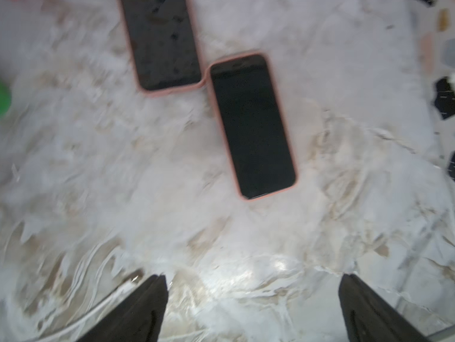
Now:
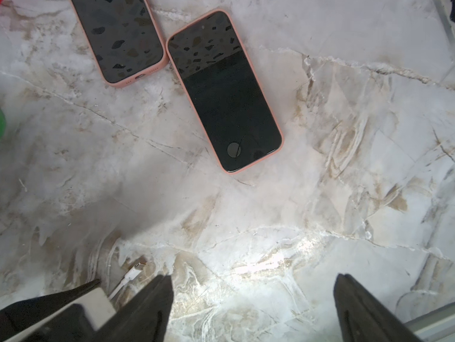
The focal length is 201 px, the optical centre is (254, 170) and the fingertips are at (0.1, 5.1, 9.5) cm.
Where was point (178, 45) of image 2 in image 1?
[217, 72]
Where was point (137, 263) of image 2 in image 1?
[132, 276]
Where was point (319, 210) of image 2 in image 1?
[317, 247]
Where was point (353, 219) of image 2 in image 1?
[344, 259]
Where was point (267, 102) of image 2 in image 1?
[288, 141]
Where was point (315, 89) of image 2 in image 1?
[329, 139]
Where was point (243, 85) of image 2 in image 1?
[270, 122]
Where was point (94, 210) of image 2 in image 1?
[95, 214]
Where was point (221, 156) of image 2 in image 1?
[241, 182]
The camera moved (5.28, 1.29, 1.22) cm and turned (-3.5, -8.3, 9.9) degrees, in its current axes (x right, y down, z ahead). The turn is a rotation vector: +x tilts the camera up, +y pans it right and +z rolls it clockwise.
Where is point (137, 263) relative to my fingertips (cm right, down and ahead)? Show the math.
Match in image 1: (132, 276)
Lens distortion: small
Corrected for the turn = (132, 276) rotated by (3.5, 8.3, -9.9) degrees = (188, 270)
Shift in x = 188 - 137 = 51 px
Pixels from centre = 188 - 254 = -66 px
Depth = (focal length * move right - pixels from centre * move ahead) / shift = (201 * 5.28 - (-66) * 1.22) / 51 = (1061.28 - (-80.52)) / 51 = 1141.8 / 51 = 22.4 cm
Right of the camera: about -13.2 cm
Down from the camera: about 9.7 cm
Offset = (right, down, depth) - fingertips = (-13.2, 9.7, 22.4) - (0.1, 5.1, 9.5) = (-13.3, 4.6, 12.9) cm
Between the fingers? no
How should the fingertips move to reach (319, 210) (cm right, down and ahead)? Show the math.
Match in image 1: (317, 247)
Lens distortion: small
Corrected for the turn = (317, 247) rotated by (3.5, 8.3, -9.9) degrees = (361, 223)
Shift in x = 361 - 319 = 42 px
Pixels from centre = 361 - 254 = 107 px
Depth = (focal length * move right - pixels from centre * move ahead) / shift = (201 * 5.28 - 107 * 1.22) / 42 = (1061.28 - 130.54) / 42 = 930.74 / 42 = 22.2 cm
Right of the camera: about 7.1 cm
Down from the camera: about 4.2 cm
Offset = (right, down, depth) - fingertips = (7.1, 4.2, 22.2) - (0.1, 5.1, 9.5) = (7.0, -0.9, 12.7) cm
Between the fingers? no
